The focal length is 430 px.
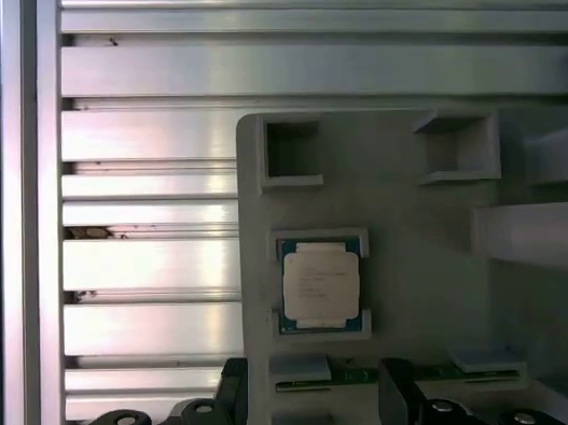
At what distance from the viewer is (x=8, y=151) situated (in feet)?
0.849

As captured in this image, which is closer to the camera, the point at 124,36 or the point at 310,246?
the point at 310,246

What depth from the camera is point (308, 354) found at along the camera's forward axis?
0.254 m

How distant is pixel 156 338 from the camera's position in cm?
26.2

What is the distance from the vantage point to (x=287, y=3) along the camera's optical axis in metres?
0.265

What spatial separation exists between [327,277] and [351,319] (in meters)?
0.029

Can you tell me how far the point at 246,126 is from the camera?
255mm

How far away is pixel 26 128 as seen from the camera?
0.261m

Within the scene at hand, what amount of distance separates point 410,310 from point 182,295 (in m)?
0.138

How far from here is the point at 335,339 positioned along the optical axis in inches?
9.63

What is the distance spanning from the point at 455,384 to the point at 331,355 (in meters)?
0.071

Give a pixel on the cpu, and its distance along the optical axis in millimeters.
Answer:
[321,283], 242 millimeters

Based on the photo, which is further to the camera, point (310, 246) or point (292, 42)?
point (292, 42)

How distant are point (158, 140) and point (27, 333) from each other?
0.142m

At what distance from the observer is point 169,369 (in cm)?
26.2

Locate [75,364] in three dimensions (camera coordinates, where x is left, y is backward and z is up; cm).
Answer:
(12.8, -26.3, -9.4)

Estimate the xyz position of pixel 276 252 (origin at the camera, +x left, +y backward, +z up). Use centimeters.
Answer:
(0.4, -24.4, -2.3)
